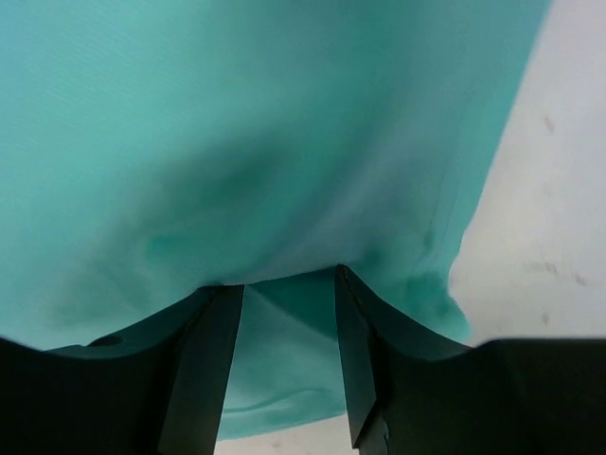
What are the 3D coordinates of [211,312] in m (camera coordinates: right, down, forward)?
(-0.025, 0.022, 0.103)

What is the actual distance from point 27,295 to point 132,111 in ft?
0.30

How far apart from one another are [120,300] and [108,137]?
0.07 metres

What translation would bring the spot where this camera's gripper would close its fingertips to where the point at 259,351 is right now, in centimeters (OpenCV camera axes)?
(-1.4, 3.7, 2.0)

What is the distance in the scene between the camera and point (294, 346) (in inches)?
6.66

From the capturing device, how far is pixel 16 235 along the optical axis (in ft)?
0.42

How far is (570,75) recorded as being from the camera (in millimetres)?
110

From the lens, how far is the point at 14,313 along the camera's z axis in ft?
0.48

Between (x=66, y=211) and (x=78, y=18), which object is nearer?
(x=78, y=18)

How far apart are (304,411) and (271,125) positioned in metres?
0.16

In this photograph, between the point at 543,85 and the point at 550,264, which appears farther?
the point at 550,264

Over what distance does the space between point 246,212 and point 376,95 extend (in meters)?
0.06

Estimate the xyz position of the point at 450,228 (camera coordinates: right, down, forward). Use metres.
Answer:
(0.056, -0.002, 0.141)

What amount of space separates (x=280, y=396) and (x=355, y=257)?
0.09 metres

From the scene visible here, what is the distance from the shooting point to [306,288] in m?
0.15

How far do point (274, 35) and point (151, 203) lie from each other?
66 millimetres

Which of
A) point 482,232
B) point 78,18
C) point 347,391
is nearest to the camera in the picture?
point 78,18

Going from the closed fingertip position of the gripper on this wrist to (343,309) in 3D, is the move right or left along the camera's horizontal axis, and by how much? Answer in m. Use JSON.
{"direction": "right", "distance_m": 0.020}

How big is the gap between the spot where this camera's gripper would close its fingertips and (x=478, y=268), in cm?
7.9

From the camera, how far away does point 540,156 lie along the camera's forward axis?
0.410 ft

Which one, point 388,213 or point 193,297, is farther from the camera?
point 388,213

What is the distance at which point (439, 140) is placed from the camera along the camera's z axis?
12.0 centimetres

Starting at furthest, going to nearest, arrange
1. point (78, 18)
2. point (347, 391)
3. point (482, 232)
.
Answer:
point (482, 232) > point (347, 391) > point (78, 18)

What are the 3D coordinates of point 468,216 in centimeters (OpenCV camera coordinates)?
(6.2, -0.6, 13.8)

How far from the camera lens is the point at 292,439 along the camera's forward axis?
0.740 ft

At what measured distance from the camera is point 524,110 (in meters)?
0.12

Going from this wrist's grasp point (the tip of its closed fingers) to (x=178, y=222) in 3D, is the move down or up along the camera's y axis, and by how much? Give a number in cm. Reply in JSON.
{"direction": "up", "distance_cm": 2.0}
